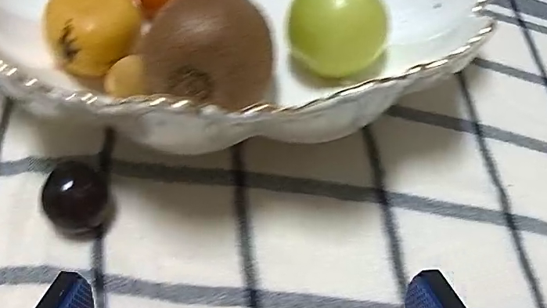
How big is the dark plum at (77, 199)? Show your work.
Real size ≈ 3.2 cm
Endpoints: (77, 160), (77, 240)
Apparent size = 240 − 160 = 80 px
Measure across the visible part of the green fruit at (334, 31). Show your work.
Real size ≈ 4.7 cm
Endpoints: (286, 31), (389, 31)
Apparent size = 389 − 286 = 103 px
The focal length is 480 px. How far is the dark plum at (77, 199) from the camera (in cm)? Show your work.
Depth = focal length × real size ÷ apparent size = 480 × 3.2 ÷ 80 = 19.2 cm
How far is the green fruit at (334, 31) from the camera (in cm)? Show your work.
Depth = focal length × real size ÷ apparent size = 480 × 4.7 ÷ 103 = 21.9 cm
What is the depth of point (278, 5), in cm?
26.9
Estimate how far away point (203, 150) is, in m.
0.180
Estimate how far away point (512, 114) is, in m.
0.234
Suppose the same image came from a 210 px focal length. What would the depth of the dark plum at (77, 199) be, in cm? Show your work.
Depth = focal length × real size ÷ apparent size = 210 × 3.2 ÷ 80 = 8.4 cm
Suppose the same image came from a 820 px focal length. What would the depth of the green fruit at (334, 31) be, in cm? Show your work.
Depth = focal length × real size ÷ apparent size = 820 × 4.7 ÷ 103 = 37.4 cm
